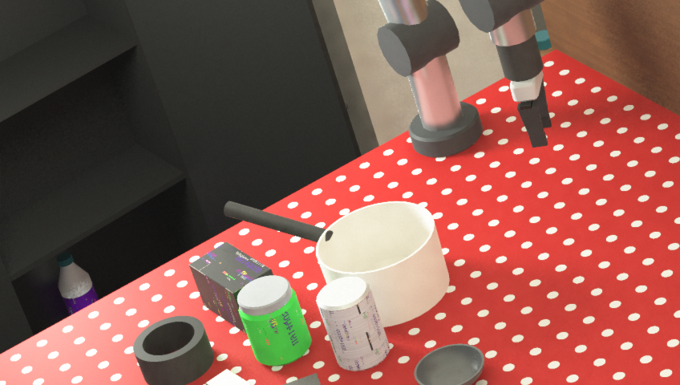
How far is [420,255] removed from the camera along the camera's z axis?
10.823 ft

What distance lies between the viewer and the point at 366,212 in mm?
3427

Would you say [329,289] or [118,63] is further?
[118,63]

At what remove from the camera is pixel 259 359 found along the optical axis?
3330 mm

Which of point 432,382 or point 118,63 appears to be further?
point 118,63

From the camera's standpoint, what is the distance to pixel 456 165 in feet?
11.926

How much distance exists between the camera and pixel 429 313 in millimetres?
3332

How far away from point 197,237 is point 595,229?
57.76 inches

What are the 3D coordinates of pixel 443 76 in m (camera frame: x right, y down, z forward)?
(0.155, -0.173, 3.624)

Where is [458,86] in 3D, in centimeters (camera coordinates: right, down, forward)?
(21.6, -19.4, 443.6)

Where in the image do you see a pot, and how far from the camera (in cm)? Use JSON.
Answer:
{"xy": [374, 249], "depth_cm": 345.6}

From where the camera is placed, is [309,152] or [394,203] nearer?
[394,203]

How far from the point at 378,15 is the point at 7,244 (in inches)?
33.07

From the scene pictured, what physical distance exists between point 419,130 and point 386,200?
5.46 inches

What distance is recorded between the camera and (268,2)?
13.834 feet

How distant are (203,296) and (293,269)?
5.51 inches

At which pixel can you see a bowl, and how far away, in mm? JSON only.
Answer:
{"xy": [450, 366], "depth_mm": 3208}

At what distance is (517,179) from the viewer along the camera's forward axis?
140.01 inches

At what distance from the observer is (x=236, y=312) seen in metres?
3.397
